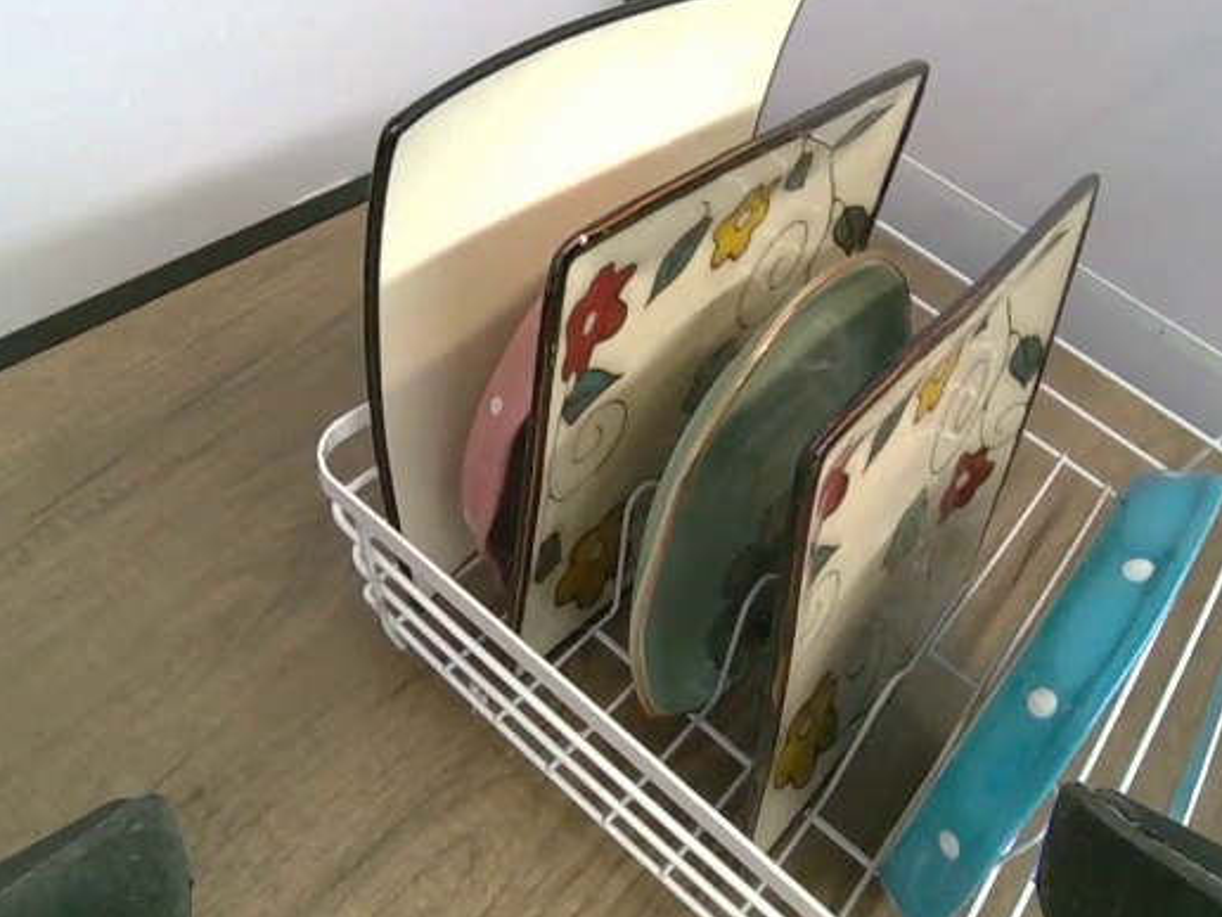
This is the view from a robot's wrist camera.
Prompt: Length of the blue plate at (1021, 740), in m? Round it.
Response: 0.17 m

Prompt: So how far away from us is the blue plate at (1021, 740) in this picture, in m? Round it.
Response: 0.27 m

